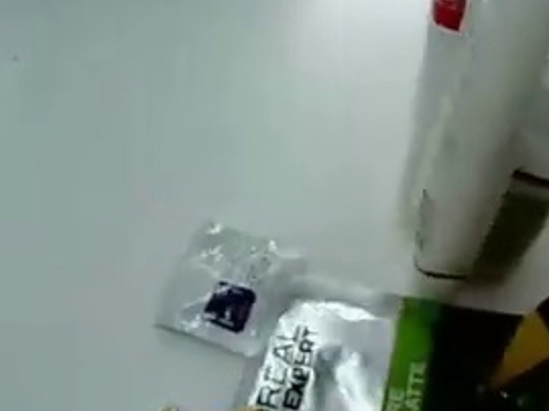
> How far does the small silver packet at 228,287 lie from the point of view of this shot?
approx. 21.3cm
